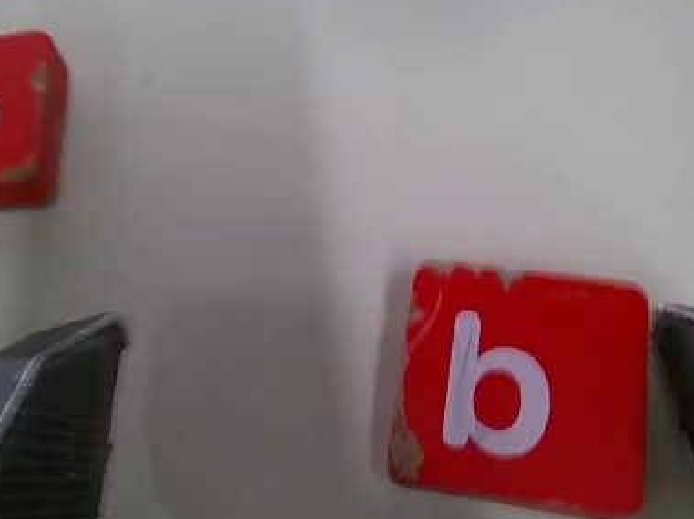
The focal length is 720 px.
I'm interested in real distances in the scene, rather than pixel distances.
Q1. If I drew a straight line from point column 283, row 204 to point column 388, row 292, how long would it be? Round it.
A1. 2 cm

Q2. For this image, is the camera closer to point column 164, row 450 or not, when compared with point column 161, row 104?
(A) No
(B) Yes
A2. (B) Yes

Q3. In this picture, how far from the camera is point column 175, row 292?
(A) 11 cm
(B) 32 cm
(C) 19 cm
(D) 56 cm
A3. (A) 11 cm

Q4. Point column 303, row 294 is less than 20 cm from camera, true?
(A) Yes
(B) No
A4. (A) Yes

Q5. How long would a straight line from point column 250, row 312 to point column 161, row 104 be?
(A) 4 cm
(B) 3 cm
A5. (A) 4 cm

Q6. What's the distance to point column 283, row 204 from the camera position?
(A) 25 cm
(B) 12 cm
A6. (B) 12 cm

Q7. How much distance separates the camera from point column 388, row 292?
(A) 20 cm
(B) 11 cm
(C) 6 cm
A7. (B) 11 cm

